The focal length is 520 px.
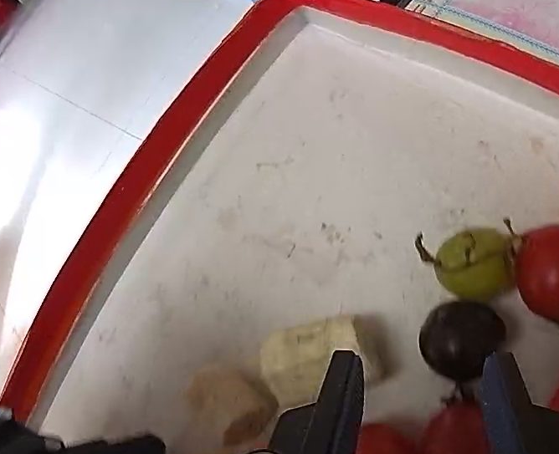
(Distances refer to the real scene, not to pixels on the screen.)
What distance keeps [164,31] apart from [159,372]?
1.894 meters

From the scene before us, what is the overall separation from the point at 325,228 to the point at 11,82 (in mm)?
2966

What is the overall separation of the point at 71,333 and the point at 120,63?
1.927m

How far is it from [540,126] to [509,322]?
0.272 feet

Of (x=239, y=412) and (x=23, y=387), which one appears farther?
(x=23, y=387)

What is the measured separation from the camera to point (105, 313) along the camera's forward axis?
25.1 cm

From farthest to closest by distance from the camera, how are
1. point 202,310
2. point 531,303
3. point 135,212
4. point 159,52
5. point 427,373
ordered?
point 159,52, point 135,212, point 202,310, point 427,373, point 531,303

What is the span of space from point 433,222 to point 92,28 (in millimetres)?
2517

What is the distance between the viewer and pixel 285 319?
0.673ft

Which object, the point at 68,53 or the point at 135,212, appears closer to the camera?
the point at 135,212

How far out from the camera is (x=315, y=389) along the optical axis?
168mm

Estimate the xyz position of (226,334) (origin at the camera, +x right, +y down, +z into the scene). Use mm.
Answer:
(-24, 45, 215)

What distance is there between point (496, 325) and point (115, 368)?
0.578ft

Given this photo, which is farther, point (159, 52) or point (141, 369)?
point (159, 52)

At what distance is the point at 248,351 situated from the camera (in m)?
0.208

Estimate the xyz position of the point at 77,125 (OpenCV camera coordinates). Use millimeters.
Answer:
(-821, -389, 1915)

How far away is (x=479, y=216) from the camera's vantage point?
18.5 cm

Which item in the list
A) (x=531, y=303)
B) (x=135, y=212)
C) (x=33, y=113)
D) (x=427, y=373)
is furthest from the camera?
(x=33, y=113)

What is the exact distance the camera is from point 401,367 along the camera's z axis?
178 millimetres

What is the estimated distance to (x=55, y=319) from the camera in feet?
0.779

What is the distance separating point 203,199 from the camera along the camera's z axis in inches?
9.71

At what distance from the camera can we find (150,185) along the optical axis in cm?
24.7

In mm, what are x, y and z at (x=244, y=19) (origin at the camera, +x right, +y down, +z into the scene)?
(-21, -101, 241)
